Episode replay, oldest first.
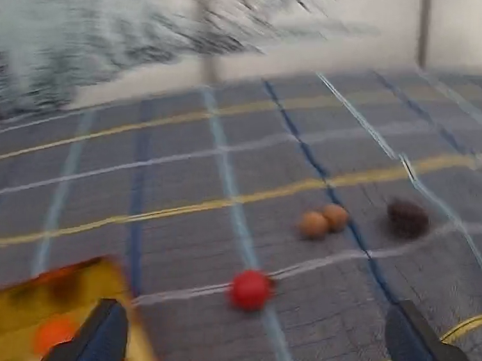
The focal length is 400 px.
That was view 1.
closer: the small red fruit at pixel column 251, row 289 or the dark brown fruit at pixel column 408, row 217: the small red fruit
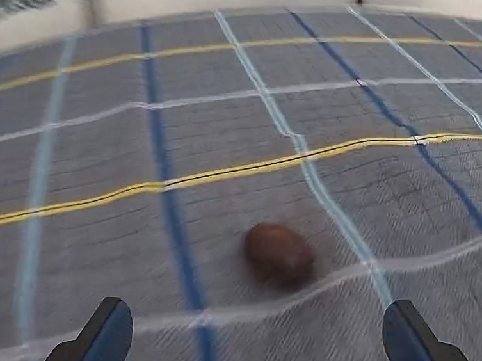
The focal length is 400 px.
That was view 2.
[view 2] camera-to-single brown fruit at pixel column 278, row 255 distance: 21 centimeters
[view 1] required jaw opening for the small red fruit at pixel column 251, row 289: 3 centimeters
